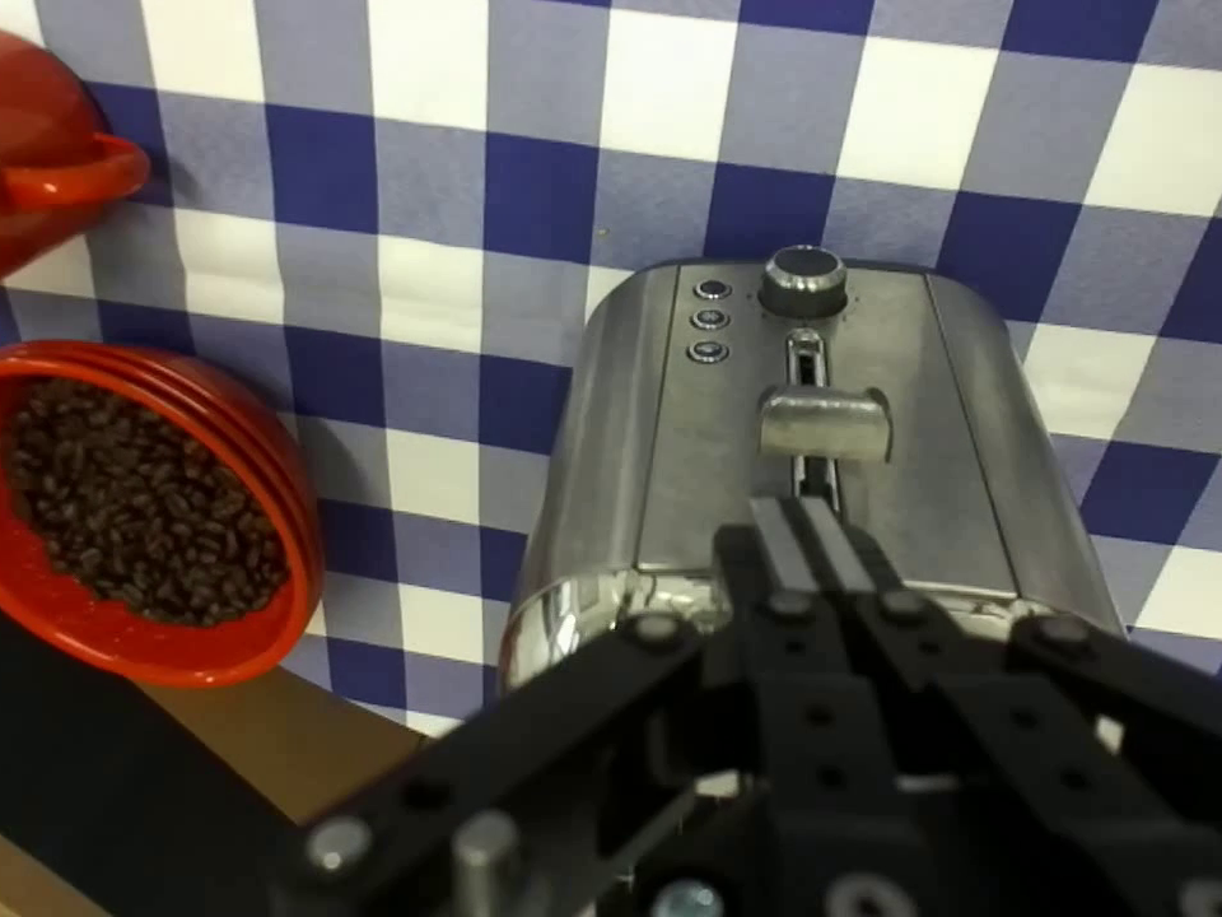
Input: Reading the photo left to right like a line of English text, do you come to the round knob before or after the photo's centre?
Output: After
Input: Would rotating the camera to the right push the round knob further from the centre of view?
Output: No
